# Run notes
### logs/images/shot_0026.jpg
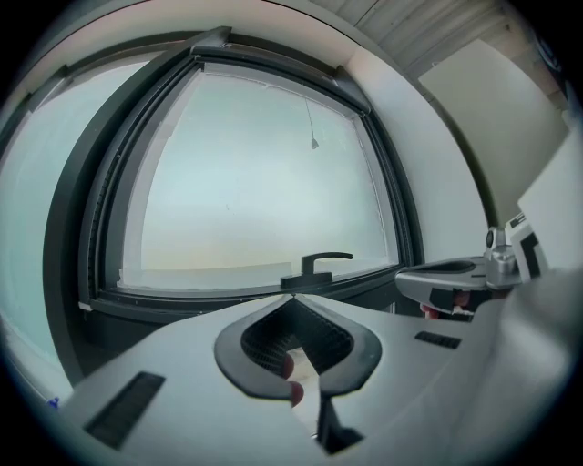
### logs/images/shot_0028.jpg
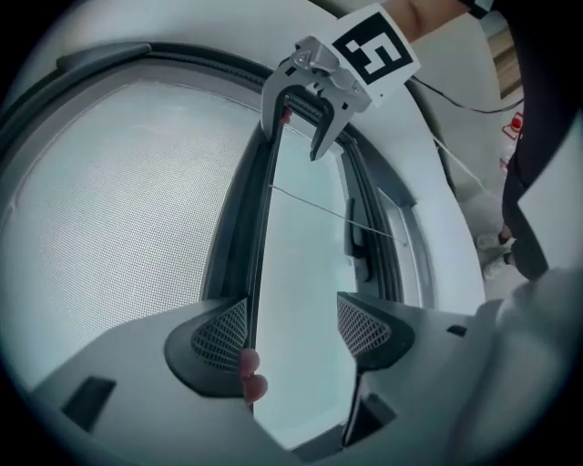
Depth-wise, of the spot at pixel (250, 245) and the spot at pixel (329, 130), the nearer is the spot at pixel (250, 245).
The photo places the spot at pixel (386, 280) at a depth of 21.8 cm.
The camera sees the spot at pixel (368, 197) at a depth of 29.7 cm.
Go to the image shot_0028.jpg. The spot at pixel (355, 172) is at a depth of 34.3 cm.
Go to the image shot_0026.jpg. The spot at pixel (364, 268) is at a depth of 38.0 cm.
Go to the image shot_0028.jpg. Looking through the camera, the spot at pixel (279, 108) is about 14.0 cm away.
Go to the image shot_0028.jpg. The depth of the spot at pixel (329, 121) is 15.1 cm.
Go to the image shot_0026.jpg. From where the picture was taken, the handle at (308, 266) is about 28.1 cm away.
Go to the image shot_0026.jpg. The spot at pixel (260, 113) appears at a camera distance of 35.7 cm.
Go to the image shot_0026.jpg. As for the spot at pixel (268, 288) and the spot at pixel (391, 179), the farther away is the spot at pixel (391, 179).
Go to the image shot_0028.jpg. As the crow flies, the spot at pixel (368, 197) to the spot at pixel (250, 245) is 30.5 cm.
